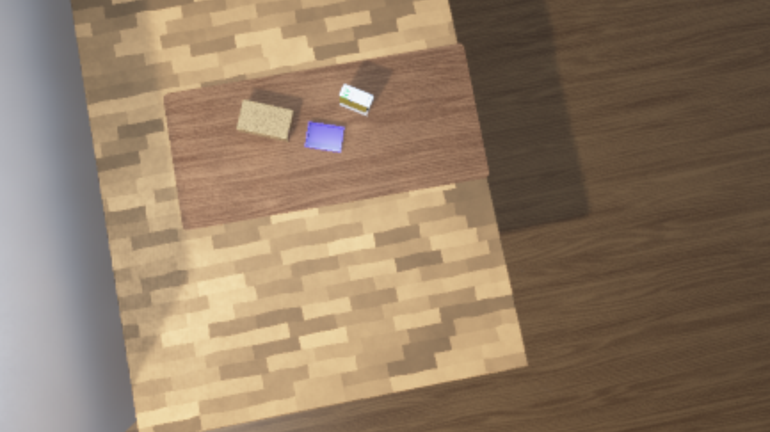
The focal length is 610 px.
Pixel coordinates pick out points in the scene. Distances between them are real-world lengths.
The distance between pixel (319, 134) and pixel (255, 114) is 12.6 centimetres.
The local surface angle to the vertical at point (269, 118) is 90 deg.
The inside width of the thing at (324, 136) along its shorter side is 4.3 centimetres.
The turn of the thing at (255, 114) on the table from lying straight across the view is 12 deg.
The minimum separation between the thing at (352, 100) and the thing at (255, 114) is 8.5 centimetres.
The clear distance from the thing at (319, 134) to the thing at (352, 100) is 3.8 centimetres.
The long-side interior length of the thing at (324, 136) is 6.2 centimetres.
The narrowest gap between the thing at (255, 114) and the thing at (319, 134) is 3.0 centimetres.
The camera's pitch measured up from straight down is 4 deg.
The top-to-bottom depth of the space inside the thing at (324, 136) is 1.3 centimetres.
